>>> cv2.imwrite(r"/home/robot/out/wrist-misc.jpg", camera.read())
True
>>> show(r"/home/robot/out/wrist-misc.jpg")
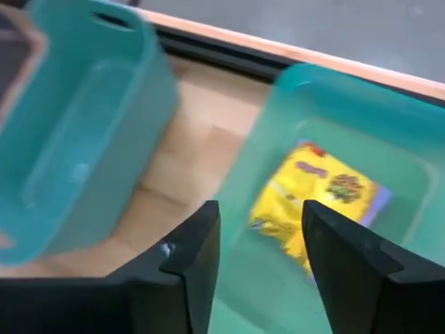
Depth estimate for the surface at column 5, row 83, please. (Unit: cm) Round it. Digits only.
36
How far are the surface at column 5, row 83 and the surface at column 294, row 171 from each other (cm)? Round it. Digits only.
35
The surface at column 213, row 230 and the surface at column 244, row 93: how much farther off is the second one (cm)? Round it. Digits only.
19
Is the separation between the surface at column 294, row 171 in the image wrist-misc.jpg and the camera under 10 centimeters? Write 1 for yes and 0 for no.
0
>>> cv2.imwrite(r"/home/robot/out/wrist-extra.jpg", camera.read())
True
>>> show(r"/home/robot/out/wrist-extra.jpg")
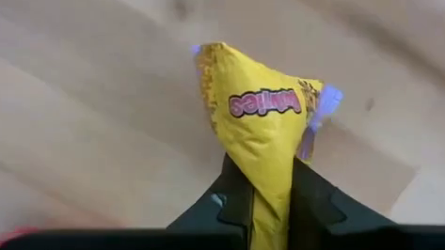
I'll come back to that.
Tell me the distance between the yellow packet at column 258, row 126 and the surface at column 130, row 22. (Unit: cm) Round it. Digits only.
8
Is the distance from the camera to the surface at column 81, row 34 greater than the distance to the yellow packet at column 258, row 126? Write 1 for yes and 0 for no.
1
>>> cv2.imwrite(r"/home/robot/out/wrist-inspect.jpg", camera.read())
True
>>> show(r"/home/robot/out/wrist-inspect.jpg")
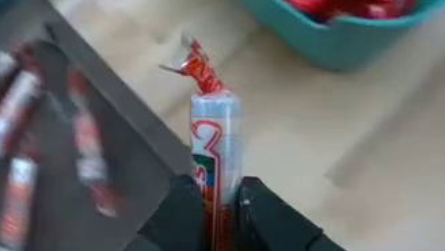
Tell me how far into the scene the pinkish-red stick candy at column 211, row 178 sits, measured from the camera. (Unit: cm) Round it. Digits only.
9
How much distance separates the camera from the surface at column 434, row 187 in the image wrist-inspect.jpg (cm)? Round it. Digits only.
26
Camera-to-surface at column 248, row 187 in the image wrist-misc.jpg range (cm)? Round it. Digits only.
25
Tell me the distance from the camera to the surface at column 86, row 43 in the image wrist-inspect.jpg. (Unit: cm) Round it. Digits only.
28
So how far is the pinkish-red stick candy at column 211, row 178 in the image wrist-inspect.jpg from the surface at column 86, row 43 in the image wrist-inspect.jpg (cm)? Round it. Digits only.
23
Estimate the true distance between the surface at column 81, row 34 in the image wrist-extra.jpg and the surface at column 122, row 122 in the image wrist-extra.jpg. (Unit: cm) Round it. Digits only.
4
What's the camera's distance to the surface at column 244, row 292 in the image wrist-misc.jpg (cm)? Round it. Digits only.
23
